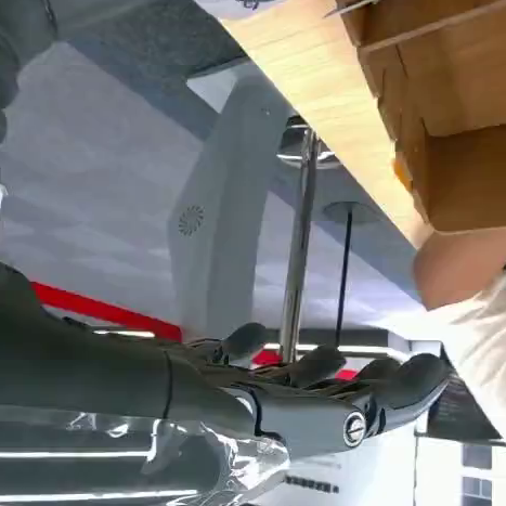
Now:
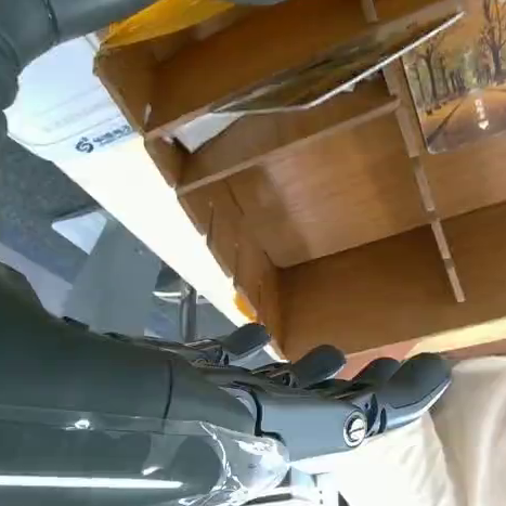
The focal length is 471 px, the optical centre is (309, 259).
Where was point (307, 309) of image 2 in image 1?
[458, 181]
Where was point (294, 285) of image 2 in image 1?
[452, 155]
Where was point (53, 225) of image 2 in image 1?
[187, 82]
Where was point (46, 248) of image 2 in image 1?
[181, 105]
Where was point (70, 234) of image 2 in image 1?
[203, 92]
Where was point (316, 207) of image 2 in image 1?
[485, 77]
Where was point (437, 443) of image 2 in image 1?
out of view
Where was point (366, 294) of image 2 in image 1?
out of view
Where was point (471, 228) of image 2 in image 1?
out of view
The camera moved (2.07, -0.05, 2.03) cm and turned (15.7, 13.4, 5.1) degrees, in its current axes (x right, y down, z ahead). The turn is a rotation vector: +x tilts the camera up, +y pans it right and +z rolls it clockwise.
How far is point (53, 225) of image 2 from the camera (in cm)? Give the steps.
Same point in image 1: (187, 82)
Lens distortion: small
Without the rotation = (187, 82) rotated by (-15.7, -13.4, -5.1) degrees = (60, 226)
Disparity in x = 60 - 53 = 7 px, too small to triangulate
Depth ~ 148.2 cm
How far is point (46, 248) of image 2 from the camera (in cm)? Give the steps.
Same point in image 1: (181, 105)
Lens distortion: small
Without the rotation = (181, 105) rotated by (-15.7, -13.4, -5.1) degrees = (53, 249)
Disparity in x = 53 - 46 = 7 px, too small to triangulate
Depth ~ 161.1 cm
